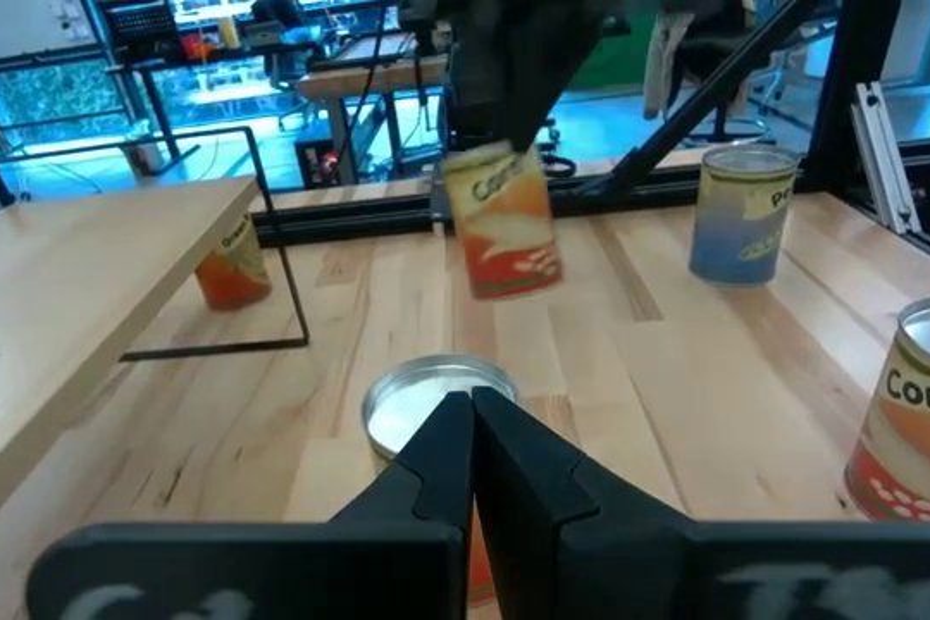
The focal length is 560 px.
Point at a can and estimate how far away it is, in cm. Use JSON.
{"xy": [748, 171], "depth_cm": 41.5}
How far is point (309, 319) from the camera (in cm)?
50.5
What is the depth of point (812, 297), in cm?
43.3
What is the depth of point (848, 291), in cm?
43.2
